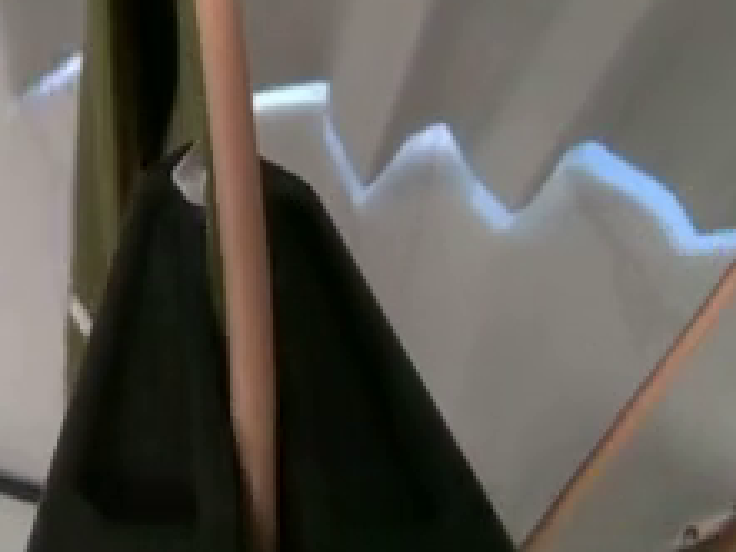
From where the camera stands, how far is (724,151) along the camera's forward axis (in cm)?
121.4

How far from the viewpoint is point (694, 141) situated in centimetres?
122.4

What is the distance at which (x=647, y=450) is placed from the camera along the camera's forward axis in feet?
3.984

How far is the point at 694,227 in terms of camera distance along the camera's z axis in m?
1.321

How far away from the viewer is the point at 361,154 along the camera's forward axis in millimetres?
1242

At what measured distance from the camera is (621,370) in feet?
4.085

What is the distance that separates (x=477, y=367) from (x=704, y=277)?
0.923ft

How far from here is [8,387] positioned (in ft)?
3.646

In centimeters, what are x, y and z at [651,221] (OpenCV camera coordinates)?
(31.0, -6.5, 131.9)

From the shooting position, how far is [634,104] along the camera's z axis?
3.883 ft

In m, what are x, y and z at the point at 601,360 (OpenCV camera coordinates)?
(0.240, 0.089, 1.245)

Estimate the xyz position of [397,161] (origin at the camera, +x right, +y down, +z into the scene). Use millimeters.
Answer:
(30, -134, 1277)

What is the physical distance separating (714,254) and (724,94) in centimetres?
23.6

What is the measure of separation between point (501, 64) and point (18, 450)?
0.629 metres

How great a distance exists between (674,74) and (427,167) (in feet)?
0.949

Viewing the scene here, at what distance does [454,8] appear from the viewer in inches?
40.59
